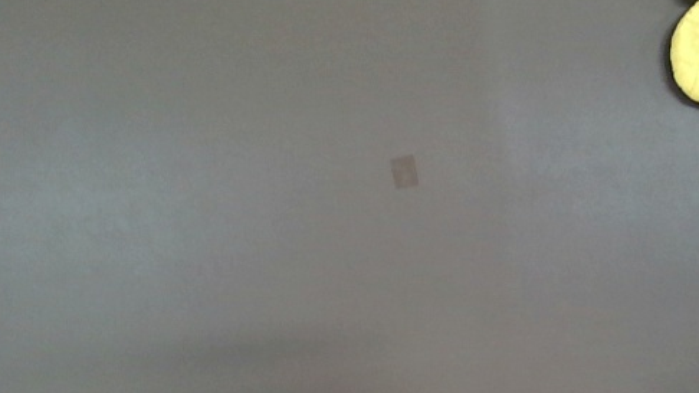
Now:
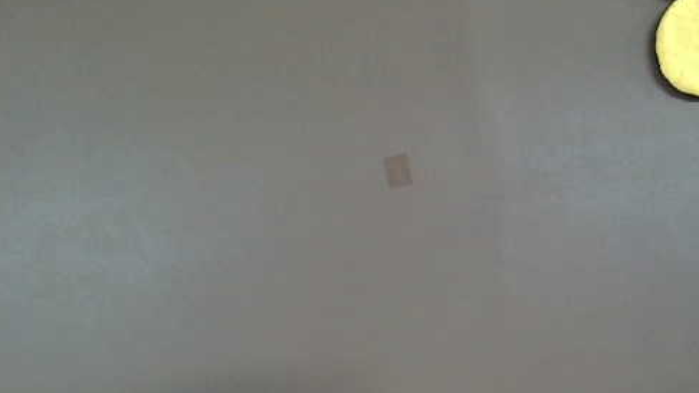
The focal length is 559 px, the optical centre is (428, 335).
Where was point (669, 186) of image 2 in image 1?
[677, 195]
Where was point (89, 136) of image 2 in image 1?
[100, 127]
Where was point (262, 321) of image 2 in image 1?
[267, 317]
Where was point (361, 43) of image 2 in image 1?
[372, 42]
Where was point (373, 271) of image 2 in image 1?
[377, 271]
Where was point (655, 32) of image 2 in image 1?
[669, 38]
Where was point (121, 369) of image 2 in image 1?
[129, 358]
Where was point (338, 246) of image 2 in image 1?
[343, 245]
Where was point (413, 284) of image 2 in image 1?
[416, 285]
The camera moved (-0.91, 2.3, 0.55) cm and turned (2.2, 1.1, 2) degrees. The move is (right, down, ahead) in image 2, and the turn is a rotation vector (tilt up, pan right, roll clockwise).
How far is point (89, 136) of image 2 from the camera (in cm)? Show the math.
Same point in image 1: (100, 127)
Lens distortion: small
With the camera's turn undone = (100, 127) rotated by (-2.2, -1.1, -2) degrees = (83, 161)
Shift in y = 161 − 136 = 25 px
Pixels from centre = 161 − 335 = -174 px
Depth = (focal length × move down − pixels from centre × move ahead) / shift = (559 × 2.3 − (-174) × 0.55) / 25 = (1285.7 − (-95.7)) / 25 = 1381.4 / 25 = 55.3 cm
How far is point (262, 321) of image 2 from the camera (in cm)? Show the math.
Same point in image 1: (267, 317)
Lens distortion: small
With the camera's turn undone = (267, 317) rotated by (-2.2, -1.1, -2) degrees = (255, 344)
Shift in y = 344 − 321 = 23 px
Pixels from centre = 344 − 335 = 9 px
Depth = (focal length × move down − pixels from centre × move ahead) / shift = (559 × 2.3 − 9 × 0.55) / 23 = (1285.7 − 4.95) / 23 = 1280.75 / 23 = 55.7 cm
